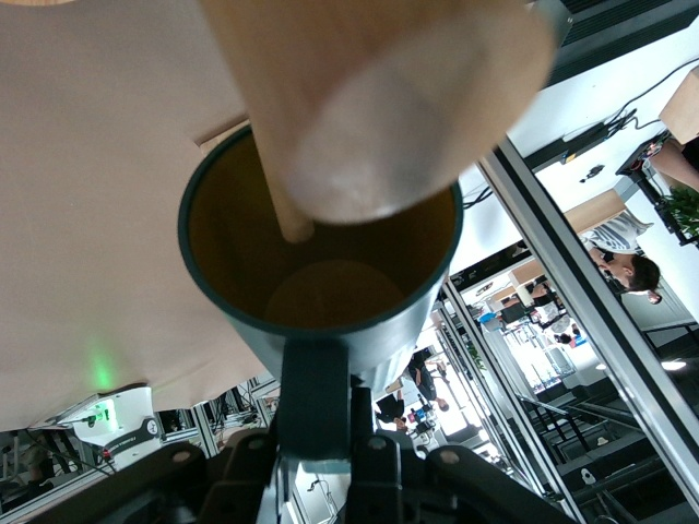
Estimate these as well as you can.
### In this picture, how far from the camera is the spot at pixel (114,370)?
Around 36.9 in.

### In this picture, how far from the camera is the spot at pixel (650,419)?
Around 17.0 in.

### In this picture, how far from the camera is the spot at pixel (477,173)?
Around 33.7 in.

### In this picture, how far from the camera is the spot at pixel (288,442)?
Around 4.2 in.

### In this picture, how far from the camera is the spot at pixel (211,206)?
Around 5.2 in.

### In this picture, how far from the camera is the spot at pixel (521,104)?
Around 3.6 in.

